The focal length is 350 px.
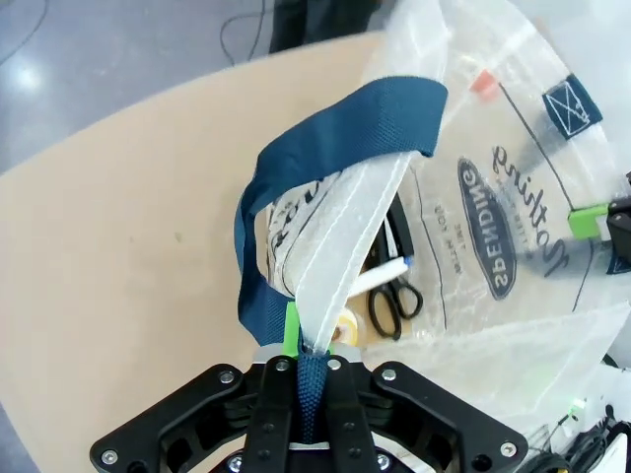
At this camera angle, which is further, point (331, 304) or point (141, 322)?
point (141, 322)

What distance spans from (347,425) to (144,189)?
40.6cm

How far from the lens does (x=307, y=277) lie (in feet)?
0.449

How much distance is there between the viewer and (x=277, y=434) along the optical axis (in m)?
0.080

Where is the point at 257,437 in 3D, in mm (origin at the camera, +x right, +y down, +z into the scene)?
(-16, 45, 79)

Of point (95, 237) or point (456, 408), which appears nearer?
point (456, 408)

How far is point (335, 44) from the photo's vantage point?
46.0cm

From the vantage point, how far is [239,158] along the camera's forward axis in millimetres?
421

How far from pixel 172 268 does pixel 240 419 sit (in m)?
0.331

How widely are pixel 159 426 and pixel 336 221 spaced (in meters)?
0.094

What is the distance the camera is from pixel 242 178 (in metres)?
0.419

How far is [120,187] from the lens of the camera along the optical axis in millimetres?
393

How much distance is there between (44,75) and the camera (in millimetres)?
1065

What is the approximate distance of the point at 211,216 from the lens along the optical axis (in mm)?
409

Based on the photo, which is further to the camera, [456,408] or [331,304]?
[331,304]

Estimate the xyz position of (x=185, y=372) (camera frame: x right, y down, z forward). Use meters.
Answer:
(-0.163, 0.142, 0.388)

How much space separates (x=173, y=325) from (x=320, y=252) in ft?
1.053
